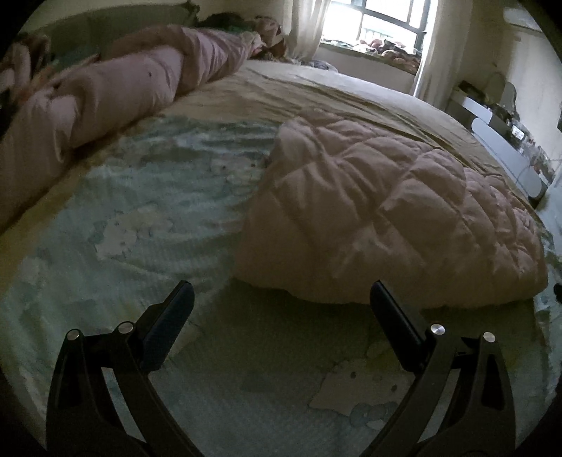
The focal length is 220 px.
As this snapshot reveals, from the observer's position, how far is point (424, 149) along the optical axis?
25.3 centimetres

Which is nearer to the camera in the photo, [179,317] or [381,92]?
[179,317]

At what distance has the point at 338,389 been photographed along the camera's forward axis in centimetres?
13.7

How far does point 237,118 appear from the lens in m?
0.449

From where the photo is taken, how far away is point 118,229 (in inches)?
8.99

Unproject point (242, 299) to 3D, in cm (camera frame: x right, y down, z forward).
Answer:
(-3.5, 6.9, 18.8)

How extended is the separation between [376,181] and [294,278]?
0.113 m

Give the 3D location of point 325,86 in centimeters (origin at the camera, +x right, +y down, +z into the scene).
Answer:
(19.1, -57.9, 76.5)

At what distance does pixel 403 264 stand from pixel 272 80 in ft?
3.004

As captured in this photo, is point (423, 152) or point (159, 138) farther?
point (159, 138)

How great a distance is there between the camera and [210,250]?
0.225 m

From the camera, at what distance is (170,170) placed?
31.6 centimetres

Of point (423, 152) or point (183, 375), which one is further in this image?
point (423, 152)

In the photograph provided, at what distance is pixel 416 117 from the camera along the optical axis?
2.268 ft

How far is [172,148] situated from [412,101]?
135.1 cm

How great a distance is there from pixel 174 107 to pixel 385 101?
33.83 inches

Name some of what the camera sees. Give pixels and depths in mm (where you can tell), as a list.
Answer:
- window [386, 31]
- green patterned sheet [147, 225]: 240 mm

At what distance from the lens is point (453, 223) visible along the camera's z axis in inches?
6.11
